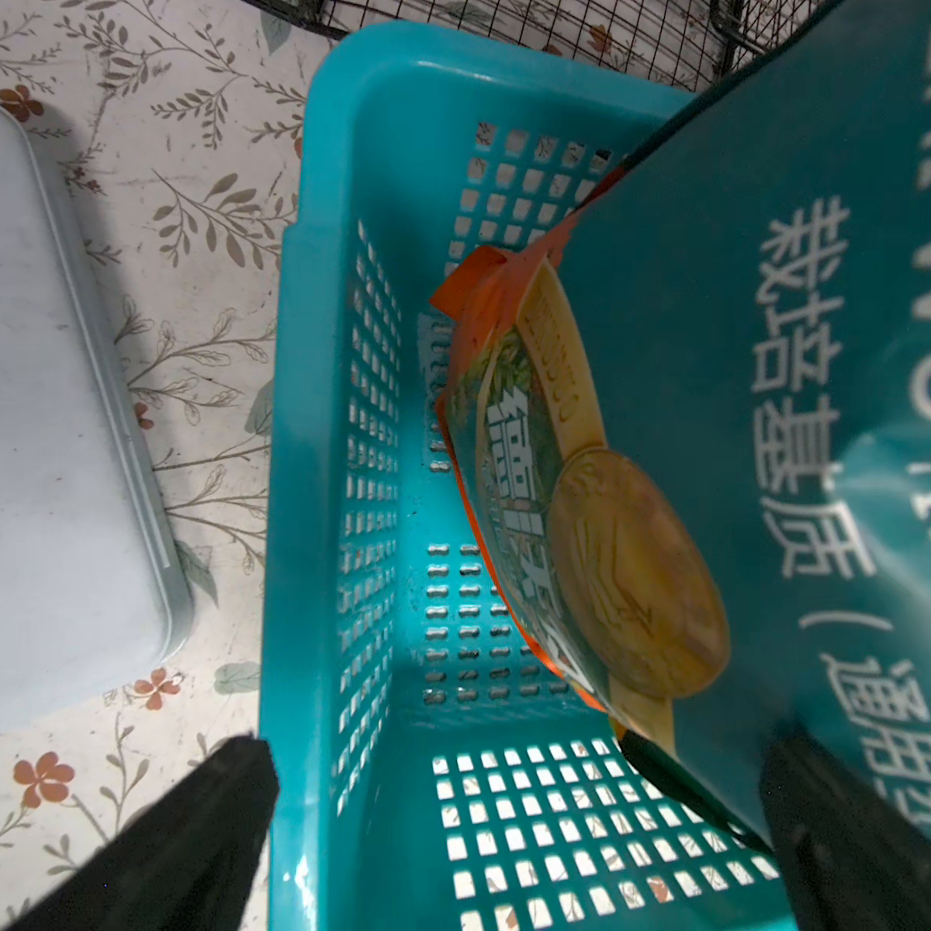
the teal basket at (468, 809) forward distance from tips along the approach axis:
2 in
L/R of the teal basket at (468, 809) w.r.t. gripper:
Left
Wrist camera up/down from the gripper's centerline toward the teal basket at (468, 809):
Down
